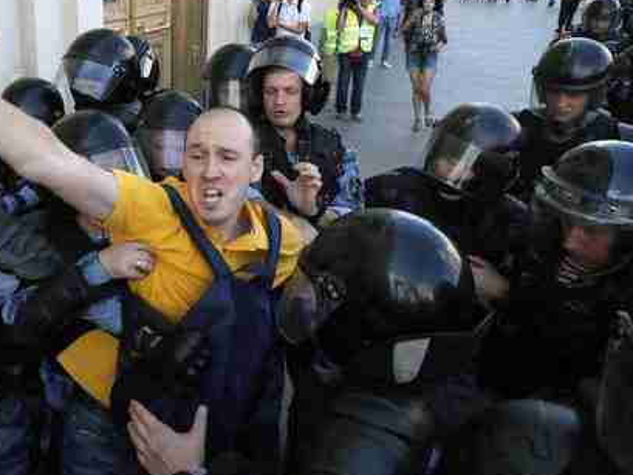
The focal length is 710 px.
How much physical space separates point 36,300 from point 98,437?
43cm

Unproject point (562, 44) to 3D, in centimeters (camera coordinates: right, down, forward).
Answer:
(131, -104, 390)

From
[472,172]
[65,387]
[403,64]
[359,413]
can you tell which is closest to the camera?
[359,413]

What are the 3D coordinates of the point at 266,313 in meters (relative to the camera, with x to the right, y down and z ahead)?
(-0.13, 0.20, 1.86)

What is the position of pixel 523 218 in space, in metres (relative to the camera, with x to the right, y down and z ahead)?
(0.78, -0.07, 2.74)

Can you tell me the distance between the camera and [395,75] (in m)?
12.7

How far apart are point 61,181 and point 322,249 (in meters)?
0.66

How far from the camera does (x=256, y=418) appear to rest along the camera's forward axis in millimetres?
1944

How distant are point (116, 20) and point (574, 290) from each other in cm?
491

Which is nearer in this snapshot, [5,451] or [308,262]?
[308,262]

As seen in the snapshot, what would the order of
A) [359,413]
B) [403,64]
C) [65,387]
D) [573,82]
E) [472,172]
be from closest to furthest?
[359,413] → [65,387] → [472,172] → [573,82] → [403,64]

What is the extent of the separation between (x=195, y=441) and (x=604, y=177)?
1468mm

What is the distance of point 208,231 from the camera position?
1953 millimetres

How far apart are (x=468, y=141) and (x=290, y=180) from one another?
0.77 metres

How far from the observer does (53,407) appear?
7.31ft

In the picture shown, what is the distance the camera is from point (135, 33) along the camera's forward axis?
6359 mm

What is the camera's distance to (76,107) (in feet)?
11.4

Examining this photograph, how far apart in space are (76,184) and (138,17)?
16.9ft

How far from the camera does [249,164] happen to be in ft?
6.74

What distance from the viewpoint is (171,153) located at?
10.00ft

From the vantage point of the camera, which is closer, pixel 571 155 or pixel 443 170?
pixel 571 155

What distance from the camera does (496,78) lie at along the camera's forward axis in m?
12.3
